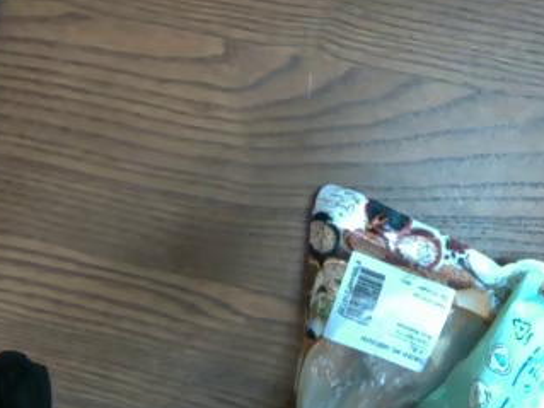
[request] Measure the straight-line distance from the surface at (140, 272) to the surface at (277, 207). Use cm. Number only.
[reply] 7.6
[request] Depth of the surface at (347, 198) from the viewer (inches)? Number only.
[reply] 10.0
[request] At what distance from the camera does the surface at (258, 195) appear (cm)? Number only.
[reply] 28.0
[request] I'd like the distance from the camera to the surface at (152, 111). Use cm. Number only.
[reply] 28.7
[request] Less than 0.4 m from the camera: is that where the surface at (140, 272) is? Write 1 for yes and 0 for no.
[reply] 1
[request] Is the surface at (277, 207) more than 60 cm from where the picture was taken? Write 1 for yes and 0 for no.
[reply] 0
